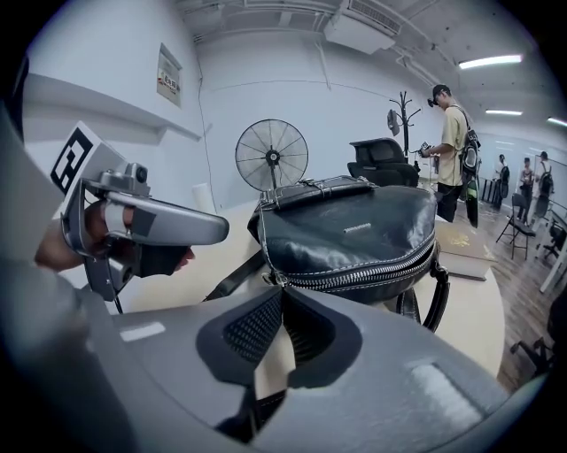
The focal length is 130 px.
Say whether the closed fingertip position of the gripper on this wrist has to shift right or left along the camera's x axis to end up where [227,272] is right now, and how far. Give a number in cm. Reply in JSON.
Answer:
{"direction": "left", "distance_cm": 10.7}

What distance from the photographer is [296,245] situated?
11.9 cm

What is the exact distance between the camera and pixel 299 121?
4.726ft

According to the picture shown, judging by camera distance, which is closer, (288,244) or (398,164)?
(288,244)

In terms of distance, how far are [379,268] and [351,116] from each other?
7.486 feet

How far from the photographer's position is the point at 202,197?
43.1cm

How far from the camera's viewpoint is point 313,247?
119mm

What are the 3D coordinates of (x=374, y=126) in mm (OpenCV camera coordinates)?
(1412, -1508, 1578)

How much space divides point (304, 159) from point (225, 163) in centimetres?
91.1

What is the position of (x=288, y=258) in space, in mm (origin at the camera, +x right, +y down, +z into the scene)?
(4, 31, 111)

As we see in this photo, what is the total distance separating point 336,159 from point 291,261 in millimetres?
1932

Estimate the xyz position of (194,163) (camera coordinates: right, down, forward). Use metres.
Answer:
(-0.935, -0.624, 1.185)

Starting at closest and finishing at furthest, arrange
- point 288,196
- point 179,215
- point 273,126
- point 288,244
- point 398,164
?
point 179,215, point 288,244, point 288,196, point 398,164, point 273,126

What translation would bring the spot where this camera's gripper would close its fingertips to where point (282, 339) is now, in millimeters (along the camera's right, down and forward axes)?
(5, 87, 23)

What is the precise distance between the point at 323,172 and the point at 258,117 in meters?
1.090

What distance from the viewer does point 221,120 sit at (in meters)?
1.281

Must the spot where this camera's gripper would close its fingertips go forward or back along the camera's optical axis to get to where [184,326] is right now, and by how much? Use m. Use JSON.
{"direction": "back", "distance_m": 0.066}

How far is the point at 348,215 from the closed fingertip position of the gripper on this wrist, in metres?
0.137

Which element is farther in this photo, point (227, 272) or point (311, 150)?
point (311, 150)

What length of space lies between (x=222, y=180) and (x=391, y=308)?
1.716 meters

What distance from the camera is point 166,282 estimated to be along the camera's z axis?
0.744ft

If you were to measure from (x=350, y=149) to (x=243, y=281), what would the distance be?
2092 mm

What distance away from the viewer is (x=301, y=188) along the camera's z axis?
257mm

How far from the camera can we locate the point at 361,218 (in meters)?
0.165

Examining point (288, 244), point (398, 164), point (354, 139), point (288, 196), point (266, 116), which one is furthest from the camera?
point (354, 139)

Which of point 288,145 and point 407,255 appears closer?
point 407,255

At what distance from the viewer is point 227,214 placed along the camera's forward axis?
2.015ft
